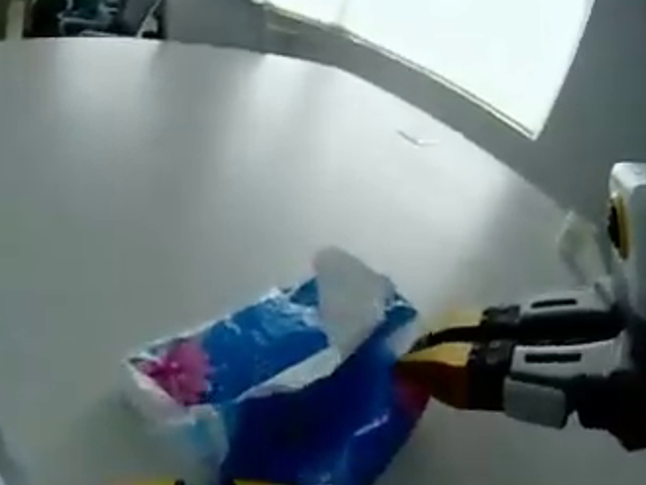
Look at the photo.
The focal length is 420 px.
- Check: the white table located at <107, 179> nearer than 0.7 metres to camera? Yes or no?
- yes
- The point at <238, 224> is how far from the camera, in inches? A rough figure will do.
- Somewhere near 12 inches.
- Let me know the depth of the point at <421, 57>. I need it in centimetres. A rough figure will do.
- Approximately 199 centimetres.
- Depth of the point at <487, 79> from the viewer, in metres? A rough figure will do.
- Around 1.83 metres.
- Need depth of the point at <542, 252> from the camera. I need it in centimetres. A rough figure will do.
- The point at <542, 252> sits about 60 centimetres away.
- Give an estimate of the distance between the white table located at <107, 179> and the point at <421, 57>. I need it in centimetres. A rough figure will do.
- My estimate is 206 centimetres.
